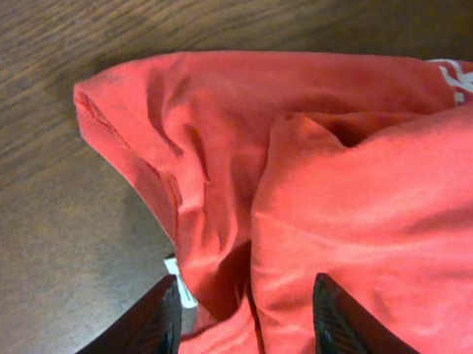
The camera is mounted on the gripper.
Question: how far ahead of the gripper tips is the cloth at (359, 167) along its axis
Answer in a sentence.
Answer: Measured along the approach axis, the fingertips are short of the cloth at (359, 167) by 1.1 in.

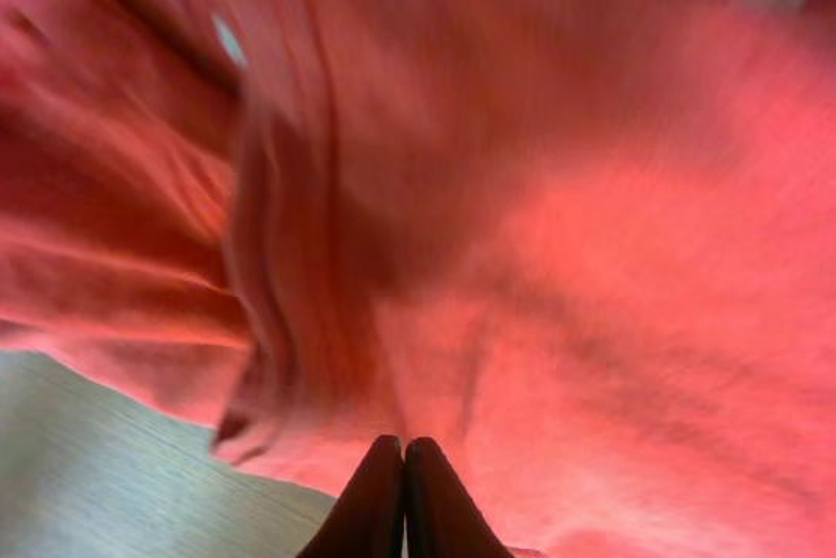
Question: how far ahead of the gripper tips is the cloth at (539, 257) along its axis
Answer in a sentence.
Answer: Measured along the approach axis, the fingertips are short of the cloth at (539, 257) by 1.2 in.

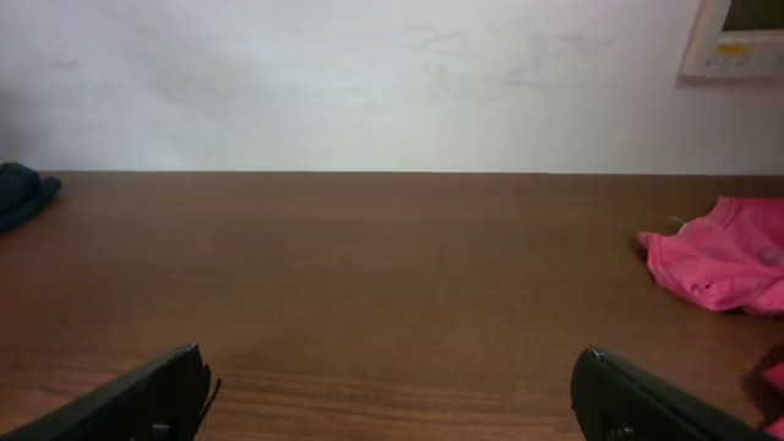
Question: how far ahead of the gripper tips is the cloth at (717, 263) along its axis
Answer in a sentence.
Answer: Measured along the approach axis, the fingertips are short of the cloth at (717, 263) by 9.3 in.

